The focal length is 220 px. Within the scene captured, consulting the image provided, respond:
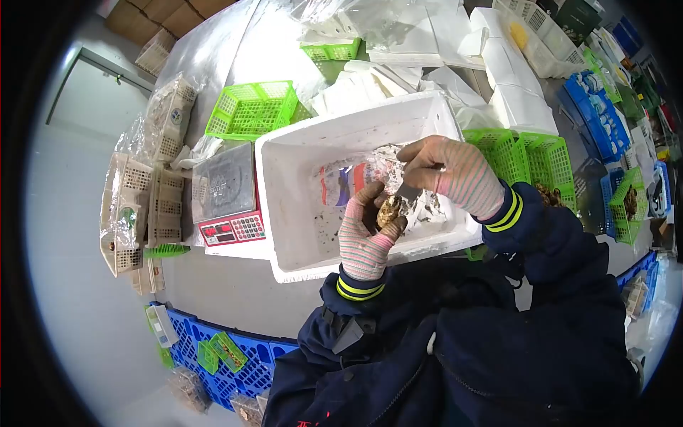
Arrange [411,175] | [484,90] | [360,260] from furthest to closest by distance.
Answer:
[484,90] > [360,260] > [411,175]

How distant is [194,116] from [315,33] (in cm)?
68.6

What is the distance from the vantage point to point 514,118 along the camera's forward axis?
511mm

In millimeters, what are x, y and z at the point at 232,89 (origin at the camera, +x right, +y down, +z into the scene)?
(-486, -482, 649)

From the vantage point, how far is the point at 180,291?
143.8 cm

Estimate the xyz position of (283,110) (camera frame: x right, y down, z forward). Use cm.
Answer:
(-22.8, -31.7, 59.2)

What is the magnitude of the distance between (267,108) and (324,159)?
351 millimetres

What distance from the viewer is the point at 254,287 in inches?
55.23

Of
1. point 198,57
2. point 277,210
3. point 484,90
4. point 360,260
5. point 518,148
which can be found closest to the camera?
point 360,260

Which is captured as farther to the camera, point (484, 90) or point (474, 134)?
point (484, 90)

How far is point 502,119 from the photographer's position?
552 millimetres

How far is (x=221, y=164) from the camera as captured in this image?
0.60 metres

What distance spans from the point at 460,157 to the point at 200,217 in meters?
0.76

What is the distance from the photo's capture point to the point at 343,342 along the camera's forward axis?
244 millimetres

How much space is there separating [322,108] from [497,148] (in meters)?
0.58

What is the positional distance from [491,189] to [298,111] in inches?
26.73

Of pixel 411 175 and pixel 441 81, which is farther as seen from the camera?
pixel 441 81

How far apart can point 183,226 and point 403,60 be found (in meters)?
1.10

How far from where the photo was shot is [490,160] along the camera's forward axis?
58.4 cm

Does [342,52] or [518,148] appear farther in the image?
[342,52]

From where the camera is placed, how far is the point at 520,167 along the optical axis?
0.50 meters

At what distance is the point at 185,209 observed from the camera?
2.410 feet

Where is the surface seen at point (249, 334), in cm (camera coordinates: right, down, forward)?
(-88.9, 99.7, 143.5)
